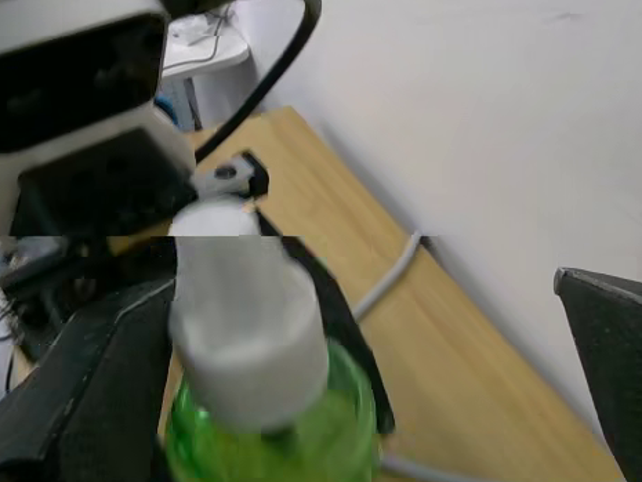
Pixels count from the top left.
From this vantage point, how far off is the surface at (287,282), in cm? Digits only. 9.2
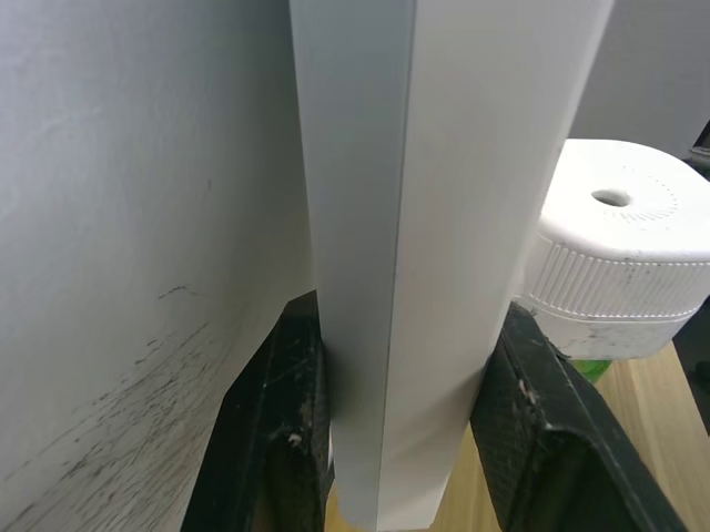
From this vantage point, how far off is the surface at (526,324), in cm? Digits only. 7.4
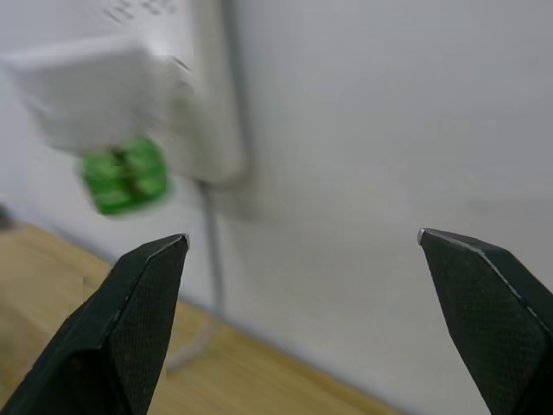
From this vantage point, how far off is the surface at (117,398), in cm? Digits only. 6.1
